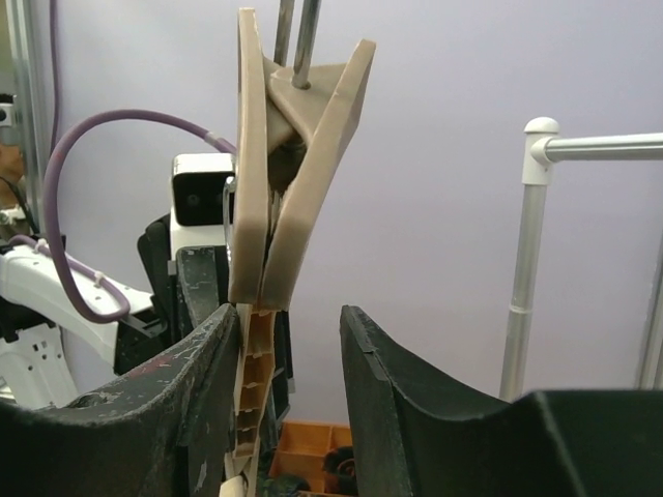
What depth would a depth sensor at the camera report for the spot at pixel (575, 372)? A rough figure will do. 754 mm
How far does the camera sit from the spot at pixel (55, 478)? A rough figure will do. 40 mm
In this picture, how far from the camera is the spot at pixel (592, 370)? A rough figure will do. 751 mm
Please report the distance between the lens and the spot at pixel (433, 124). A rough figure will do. 688 mm
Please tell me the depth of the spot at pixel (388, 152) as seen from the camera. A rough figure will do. 703 mm
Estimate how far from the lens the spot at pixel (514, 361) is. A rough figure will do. 478 mm
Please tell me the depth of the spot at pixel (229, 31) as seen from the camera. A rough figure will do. 681 mm
